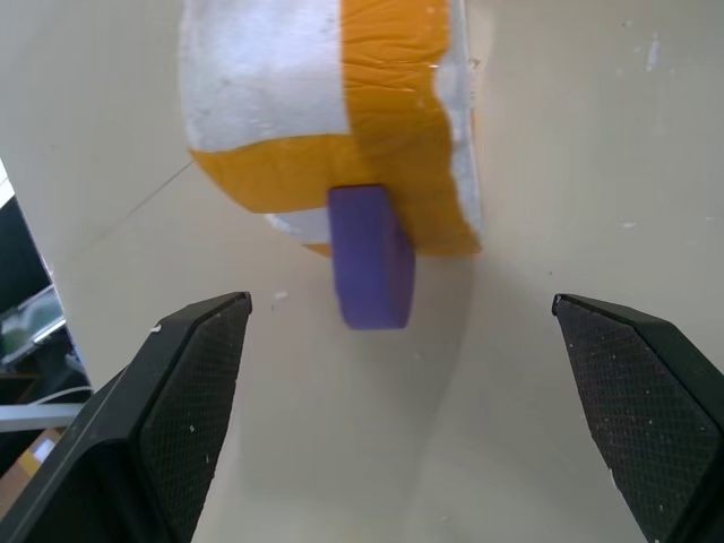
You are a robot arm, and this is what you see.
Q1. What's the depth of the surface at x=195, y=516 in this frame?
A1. 7.1 centimeters

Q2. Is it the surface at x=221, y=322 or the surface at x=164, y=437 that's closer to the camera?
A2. the surface at x=164, y=437

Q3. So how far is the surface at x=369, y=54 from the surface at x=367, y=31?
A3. 0.6 centimeters

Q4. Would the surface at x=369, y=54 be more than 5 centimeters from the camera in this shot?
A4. yes

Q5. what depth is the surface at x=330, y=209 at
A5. 13.9 centimeters

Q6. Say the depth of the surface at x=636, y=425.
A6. 7.4 centimeters

